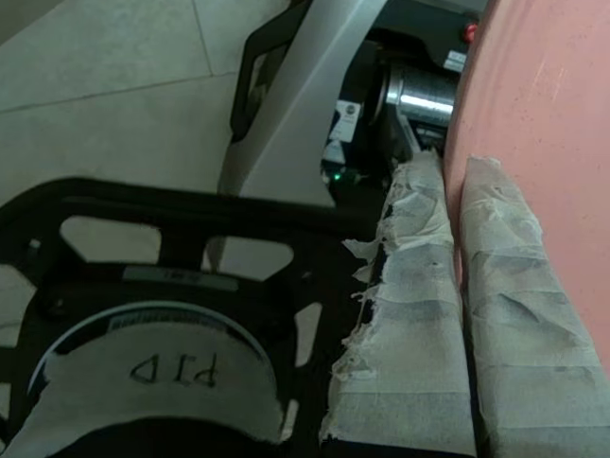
Q: Checking: how far is the surface at x=204, y=9 from my camera right now? Round it.
A: approximately 102cm
Q: Depth comparison between the surface at x=412, y=5 and the surface at x=564, y=220: which is farther?
A: the surface at x=412, y=5
Q: Which is nearest the camera out of the surface at x=593, y=184 and the surface at x=126, y=48?
A: the surface at x=593, y=184
Q: What margin of depth does the surface at x=359, y=86 have over the surface at x=16, y=213? Round it.
A: approximately 61cm
Q: Can you measure the surface at x=16, y=213 to the surface at x=564, y=220? Round it.
A: approximately 22cm
Q: Distance between the surface at x=593, y=184 and the surface at x=126, y=48 please
Round it.
A: approximately 99cm
